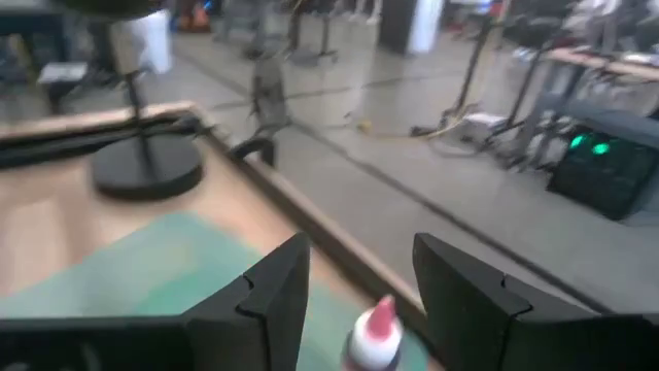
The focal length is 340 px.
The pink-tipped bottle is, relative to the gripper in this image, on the right.
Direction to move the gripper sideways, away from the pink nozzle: left.
